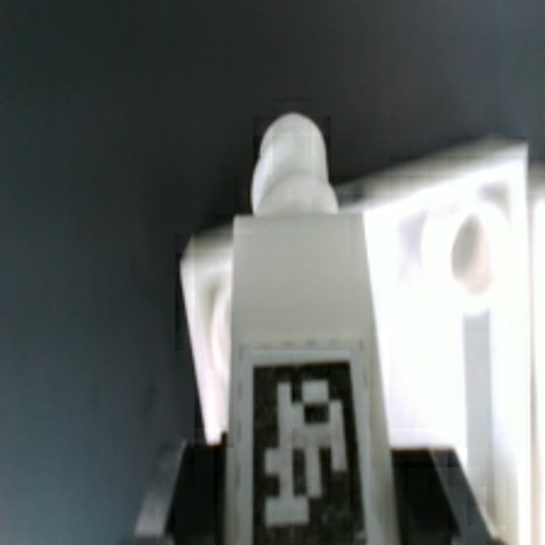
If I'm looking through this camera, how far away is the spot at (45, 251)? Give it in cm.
20.8
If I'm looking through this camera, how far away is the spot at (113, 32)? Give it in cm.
19.4
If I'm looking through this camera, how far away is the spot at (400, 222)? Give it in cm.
21.3
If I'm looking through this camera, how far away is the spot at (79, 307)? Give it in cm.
21.3
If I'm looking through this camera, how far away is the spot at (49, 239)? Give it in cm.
20.7
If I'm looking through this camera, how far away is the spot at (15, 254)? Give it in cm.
20.7
